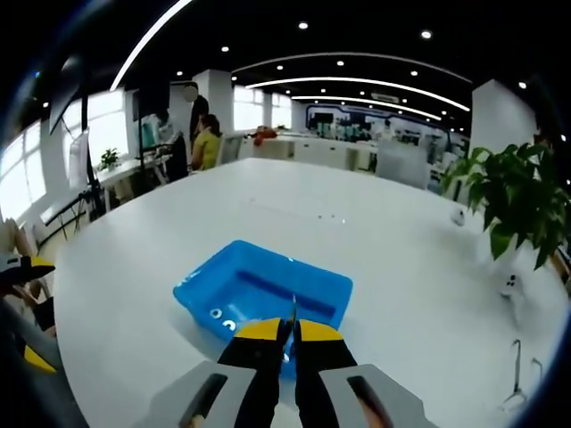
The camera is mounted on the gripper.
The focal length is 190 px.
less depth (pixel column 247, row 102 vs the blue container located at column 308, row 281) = the blue container located at column 308, row 281
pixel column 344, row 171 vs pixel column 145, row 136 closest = pixel column 344, row 171
